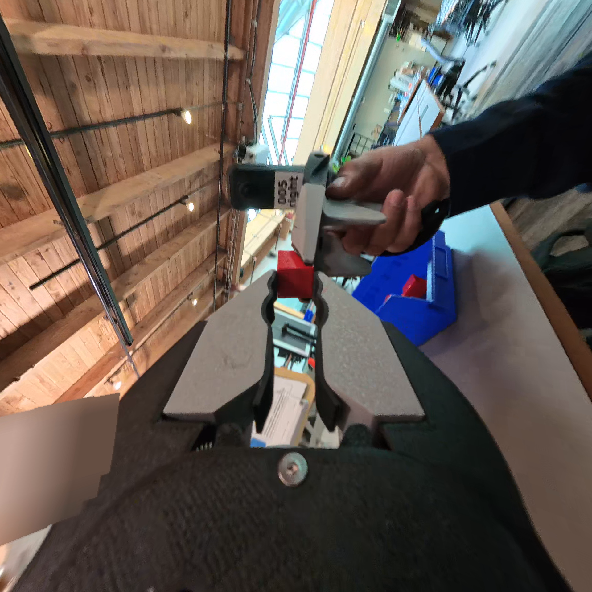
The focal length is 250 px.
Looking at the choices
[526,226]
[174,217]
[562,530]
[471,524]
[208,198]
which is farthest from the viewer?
[208,198]

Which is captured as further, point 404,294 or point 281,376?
point 281,376

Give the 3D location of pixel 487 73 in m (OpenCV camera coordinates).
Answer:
(2.483, -2.883, 3.218)

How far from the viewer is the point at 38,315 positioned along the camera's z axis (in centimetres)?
265.6

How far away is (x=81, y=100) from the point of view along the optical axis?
2175mm

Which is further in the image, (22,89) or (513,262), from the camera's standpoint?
(22,89)

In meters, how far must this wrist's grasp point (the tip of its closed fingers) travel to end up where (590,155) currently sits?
0.281

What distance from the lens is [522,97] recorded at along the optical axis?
0.735 ft

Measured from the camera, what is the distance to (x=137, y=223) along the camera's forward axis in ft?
11.143

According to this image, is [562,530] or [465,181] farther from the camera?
[465,181]

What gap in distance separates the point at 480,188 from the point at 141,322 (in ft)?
17.043

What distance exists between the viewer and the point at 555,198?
4.143 feet

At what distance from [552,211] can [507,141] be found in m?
1.538

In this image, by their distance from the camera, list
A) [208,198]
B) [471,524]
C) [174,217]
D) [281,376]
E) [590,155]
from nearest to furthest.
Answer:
[471,524], [590,155], [281,376], [174,217], [208,198]

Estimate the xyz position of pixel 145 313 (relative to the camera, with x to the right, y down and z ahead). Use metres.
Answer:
(-2.749, 0.319, 4.551)

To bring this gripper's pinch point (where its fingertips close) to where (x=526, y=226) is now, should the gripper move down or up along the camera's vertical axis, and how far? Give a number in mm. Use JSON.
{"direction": "up", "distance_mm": 367}

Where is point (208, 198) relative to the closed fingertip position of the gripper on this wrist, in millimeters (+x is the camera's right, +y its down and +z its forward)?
(-1693, -1877, 4660)

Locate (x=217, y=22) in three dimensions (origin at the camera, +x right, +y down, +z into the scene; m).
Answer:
(-0.992, -3.474, 3.153)

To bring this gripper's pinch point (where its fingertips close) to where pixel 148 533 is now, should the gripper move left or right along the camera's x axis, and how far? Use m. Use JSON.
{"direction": "left", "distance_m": 0.024}

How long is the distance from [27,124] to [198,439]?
252.4cm

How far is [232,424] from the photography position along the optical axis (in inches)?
2.40

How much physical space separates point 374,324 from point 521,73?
12.094 ft

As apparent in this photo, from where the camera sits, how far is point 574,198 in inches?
46.32

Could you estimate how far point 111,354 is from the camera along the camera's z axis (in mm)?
3959

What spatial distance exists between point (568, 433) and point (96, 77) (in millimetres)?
3484

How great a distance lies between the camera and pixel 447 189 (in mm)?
227

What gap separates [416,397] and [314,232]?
3.91 inches
